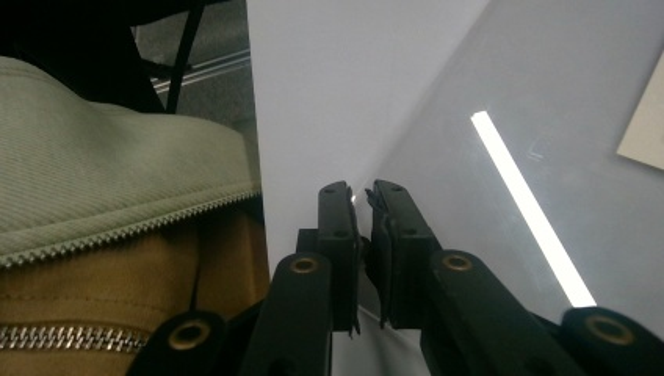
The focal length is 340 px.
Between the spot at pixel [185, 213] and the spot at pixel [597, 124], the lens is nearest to the spot at pixel [597, 124].
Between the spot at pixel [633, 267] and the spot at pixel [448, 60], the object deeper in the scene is the spot at pixel [448, 60].
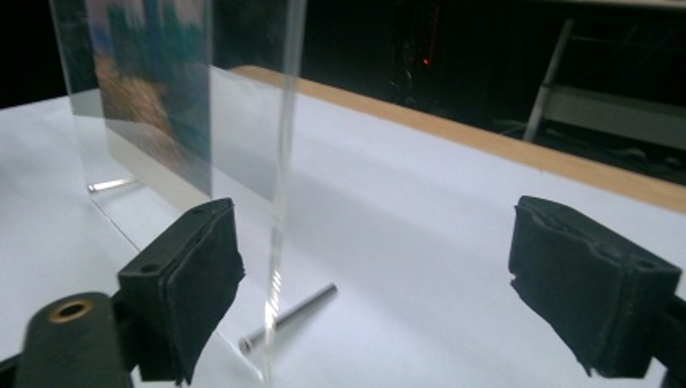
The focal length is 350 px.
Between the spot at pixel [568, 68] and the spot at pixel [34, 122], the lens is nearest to the spot at pixel [34, 122].
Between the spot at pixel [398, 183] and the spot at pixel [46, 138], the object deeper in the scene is the spot at pixel [46, 138].
